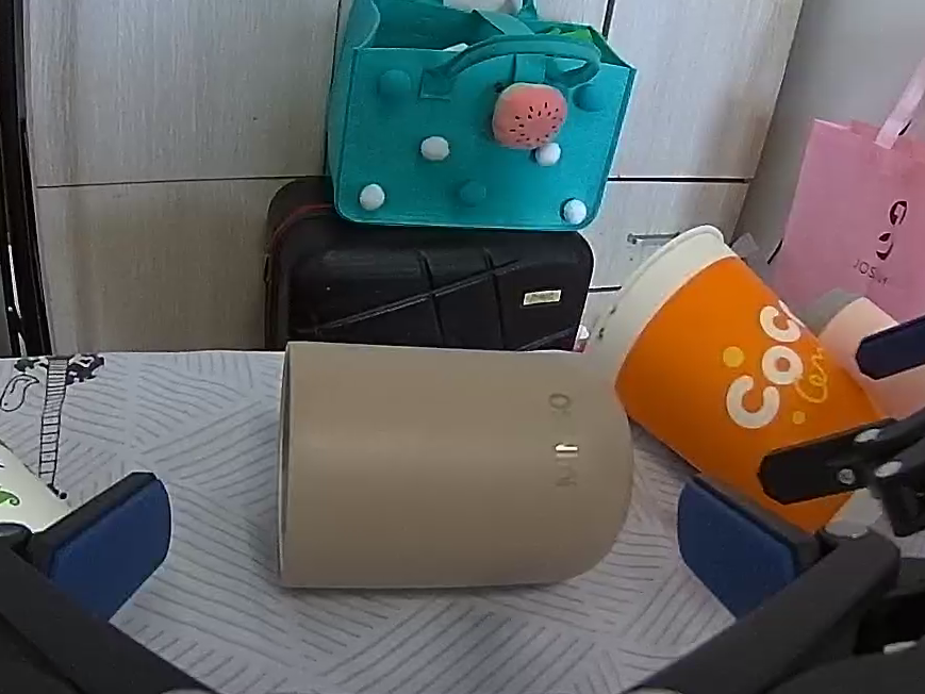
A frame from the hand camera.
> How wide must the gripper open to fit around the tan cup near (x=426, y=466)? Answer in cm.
It's about 7.3 cm across.
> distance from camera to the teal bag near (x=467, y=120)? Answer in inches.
30.1 in or so.
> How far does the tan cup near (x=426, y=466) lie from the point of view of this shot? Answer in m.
Depth: 0.213 m.
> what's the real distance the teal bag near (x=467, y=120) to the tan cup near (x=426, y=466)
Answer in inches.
About 23.4 in, straight-line.
